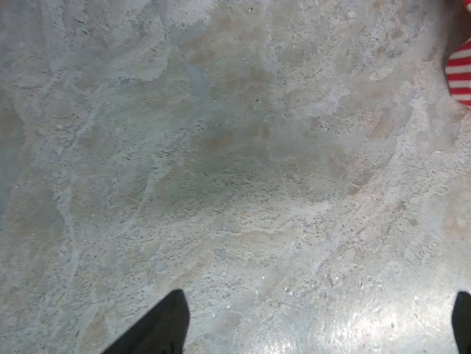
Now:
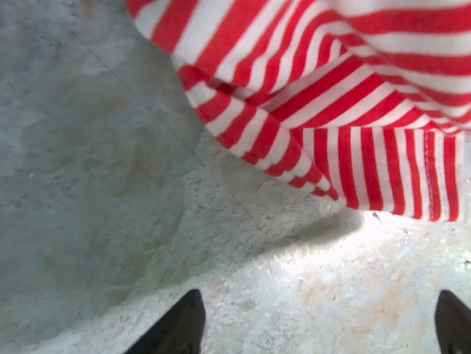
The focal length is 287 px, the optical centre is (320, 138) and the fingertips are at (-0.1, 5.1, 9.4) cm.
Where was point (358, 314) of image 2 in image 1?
out of view
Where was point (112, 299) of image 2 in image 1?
[350, 191]
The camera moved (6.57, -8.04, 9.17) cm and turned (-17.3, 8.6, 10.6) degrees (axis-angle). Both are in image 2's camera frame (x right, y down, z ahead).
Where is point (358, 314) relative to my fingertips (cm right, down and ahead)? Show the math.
Match in image 1: out of view, so can't triangulate
Depth by eye ≈ 13.1 cm
Right of the camera ≈ 1.8 cm
Down from the camera ≈ 7.5 cm
From the fingertips = (right, down, depth) - fingertips = (1.8, 7.5, 13.1) - (-0.1, 5.1, 9.4) = (1.9, 2.4, 3.7) cm
Would closing now pinch that exact spot? no
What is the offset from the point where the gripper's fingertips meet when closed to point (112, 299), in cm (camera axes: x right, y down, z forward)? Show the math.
Match in image 1: (350, 191)
Lens distortion: small
With the camera's turn undone = (350, 191) rotated by (17.3, -8.6, -10.6) degrees = (308, 102)
Disparity in y = 102 - 299 = -197 px
Pixels from centre = 102 - 138 = -36 px
Depth = (focal length * move down - pixels from centre * move ahead) / disparity = (287 * (-8.04) - (-36) * 9.17) / (-197) = (-2307.48 - (-330.12)) / (-197) = -1977.36 / (-197) = 10.0 cm
Right of the camera ≈ -7.2 cm
Down from the camera ≈ 5.2 cm
From the fingertips = (right, down, depth) - fingertips = (-7.2, 5.2, 10.0) - (-0.1, 5.1, 9.4) = (-7.1, 0.1, 0.6) cm
Would closing now pinch that exact spot? no
